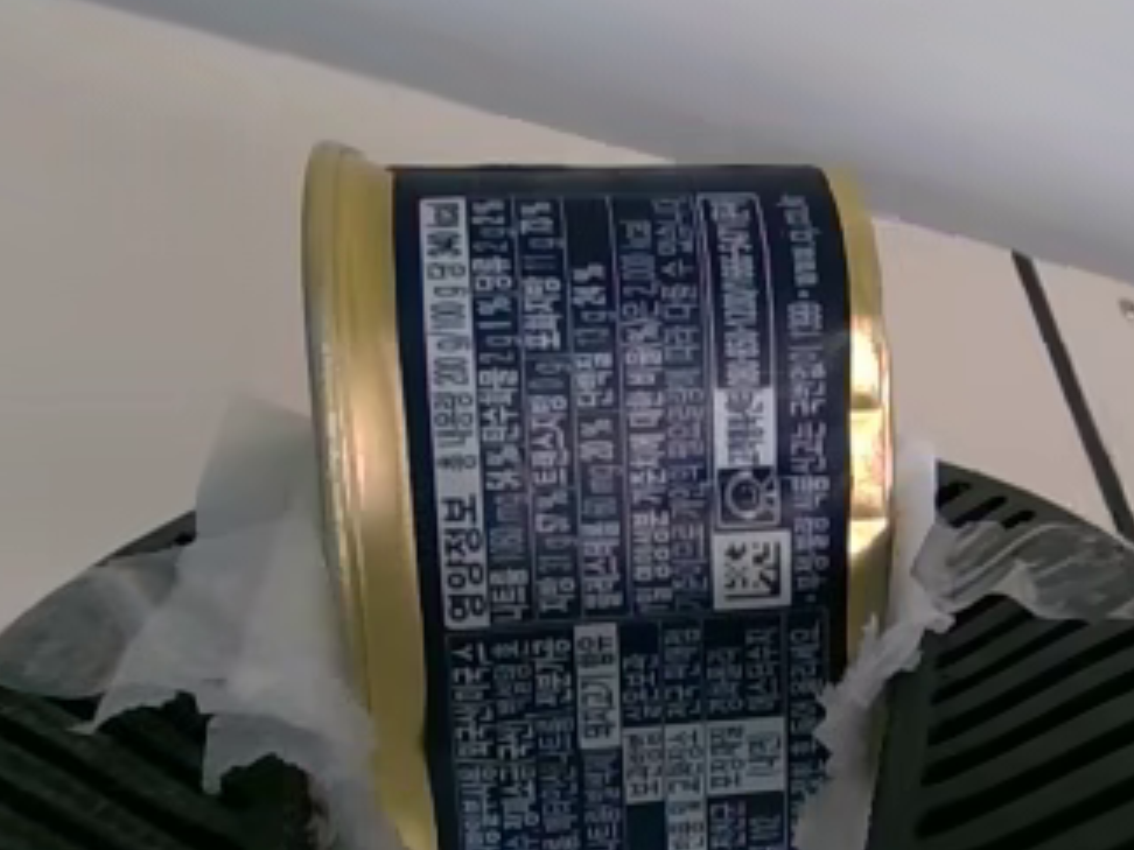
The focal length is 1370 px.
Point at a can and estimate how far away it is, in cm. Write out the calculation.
Pixel: (603, 379)
Edge pixels: (346, 643), (883, 594)
Size in the image = sqrt((883 - 346)**2 + (643 - 594)**2) = 539 px
Real size ~ 4.4 cm
Distance from the camera = focal length * real size / size in the image = 1370 * 4.4 / 539 = 11.2 cm
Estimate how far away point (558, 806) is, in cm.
11.3
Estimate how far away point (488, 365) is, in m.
0.107
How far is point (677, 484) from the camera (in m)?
0.110
